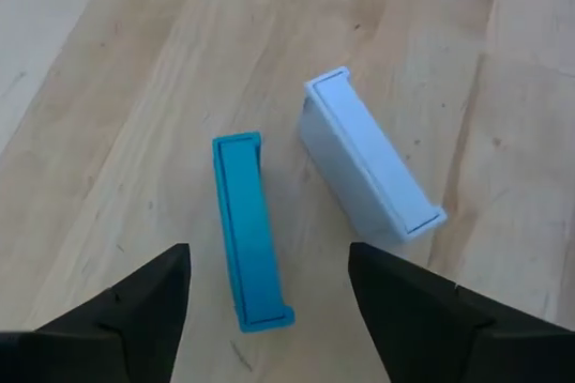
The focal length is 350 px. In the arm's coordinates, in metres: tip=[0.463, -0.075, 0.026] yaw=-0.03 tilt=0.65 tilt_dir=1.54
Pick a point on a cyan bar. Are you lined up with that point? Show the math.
Cyan bar: pixel (250, 233)
Spot straight below the gripper: (268, 255)
Offset right in the picture ≈ -0.006 m
Offset up in the picture ≈ 0.006 m
Picture right, in the arm's axes = (cos(yaw), sin(yaw)) = (cos(-0.03), sin(-0.03)) = (1.000, -0.030)
Picture up, in the arm's axes = (-sin(yaw), cos(yaw)) = (0.030, 1.000)
Move = offset right · picture right + offset up · picture up = -0.006 · (1.000, -0.030) + 0.006 · (0.030, 1.000) = (-0.006, 0.006) m
New position = tip + move = (0.463, -0.075) + (-0.006, 0.006) = (0.457, -0.069) m
Distance to move = √((-0.006)² + 0.006²) = 0.008 m
Lined up (within 0.02 m)? 0.008 < 0.02, so yes
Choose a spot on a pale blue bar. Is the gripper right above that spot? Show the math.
Pale blue bar: pixel (369, 173)
Spot straight below the gripper: (268, 255)
Offset right in the picture ≈ 0.030 m
Offset up in the picture ≈ 0.024 m
Picture right, in the arm's axes = (cos(yaw), sin(yaw)) = (cos(-0.03), sin(-0.03)) = (1.000, -0.030)
Picture up, in the arm's axes = (-sin(yaw), cos(yaw)) = (0.030, 1.000)
Move = offset right · picture right + offset up · picture up = 0.030 · (1.000, -0.030) + 0.024 · (0.030, 1.000) = (0.031, 0.023) m
New position = tip + move = (0.463, -0.075) + (0.031, 0.023) = (0.494, -0.052) m
Distance to move = √(0.031² + 0.023²) = 0.039 m
Lined up (within 0.02 m)? 0.039 ≥ 0.02, so no
